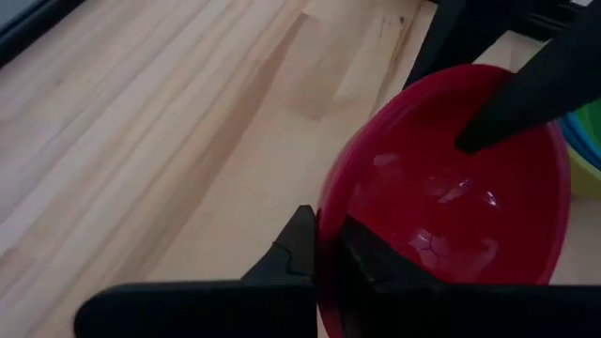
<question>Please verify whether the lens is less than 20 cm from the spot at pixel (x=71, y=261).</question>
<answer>No</answer>
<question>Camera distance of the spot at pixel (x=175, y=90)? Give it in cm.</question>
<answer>33 cm</answer>
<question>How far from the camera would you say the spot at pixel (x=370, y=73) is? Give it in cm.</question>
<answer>37 cm</answer>
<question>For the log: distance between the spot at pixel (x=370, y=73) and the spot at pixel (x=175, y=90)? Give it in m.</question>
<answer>0.23 m</answer>
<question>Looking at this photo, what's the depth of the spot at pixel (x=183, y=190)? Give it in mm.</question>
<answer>286 mm</answer>
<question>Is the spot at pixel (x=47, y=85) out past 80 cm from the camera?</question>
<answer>No</answer>
